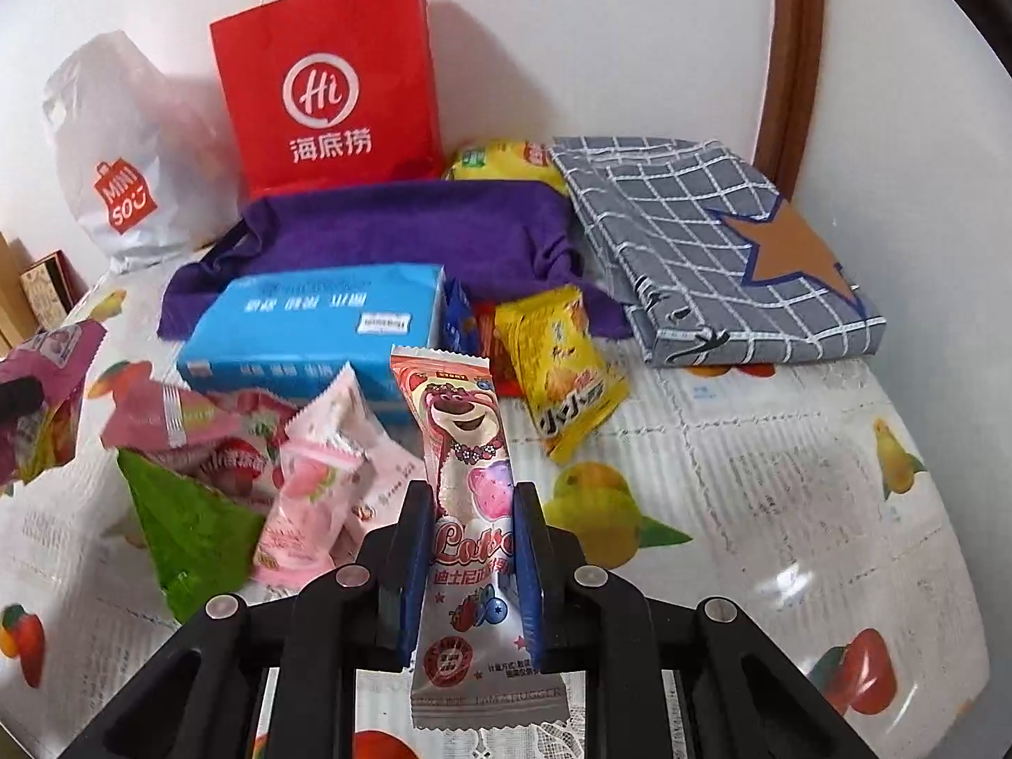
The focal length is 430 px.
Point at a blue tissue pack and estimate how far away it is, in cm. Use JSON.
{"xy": [282, 334], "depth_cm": 21.4}
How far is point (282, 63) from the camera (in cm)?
31.5
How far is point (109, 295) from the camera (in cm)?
39.1
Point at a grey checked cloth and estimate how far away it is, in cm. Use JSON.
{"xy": [650, 201], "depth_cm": 38.4}
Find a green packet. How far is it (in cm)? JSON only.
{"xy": [201, 538], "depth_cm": 15.5}
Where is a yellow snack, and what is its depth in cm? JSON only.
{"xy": [569, 387], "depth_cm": 20.7}
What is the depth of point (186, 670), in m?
0.047
